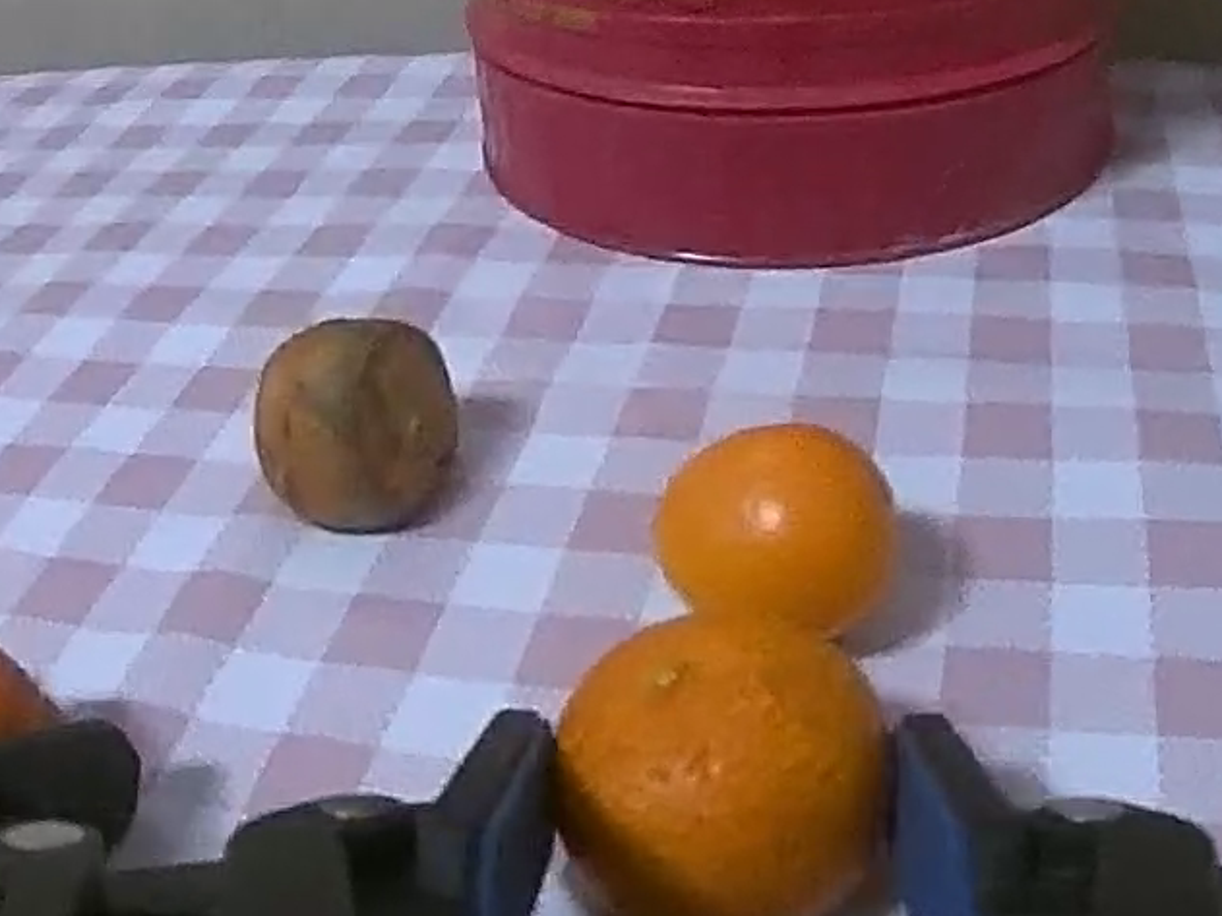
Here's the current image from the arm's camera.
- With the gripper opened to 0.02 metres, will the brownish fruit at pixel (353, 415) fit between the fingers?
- no
